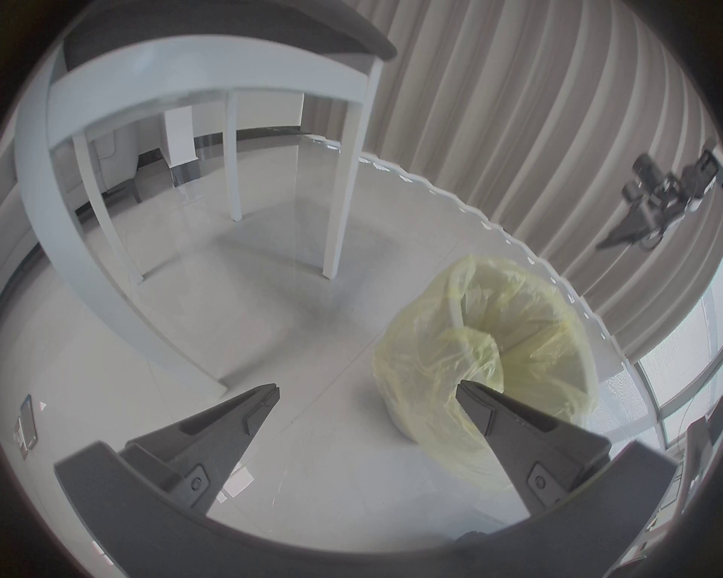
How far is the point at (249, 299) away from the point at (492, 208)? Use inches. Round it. ~52 in
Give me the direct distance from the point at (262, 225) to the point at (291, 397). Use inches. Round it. ~19 in
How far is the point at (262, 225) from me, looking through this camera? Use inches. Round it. ~21 in
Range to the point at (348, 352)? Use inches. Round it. ~14 in
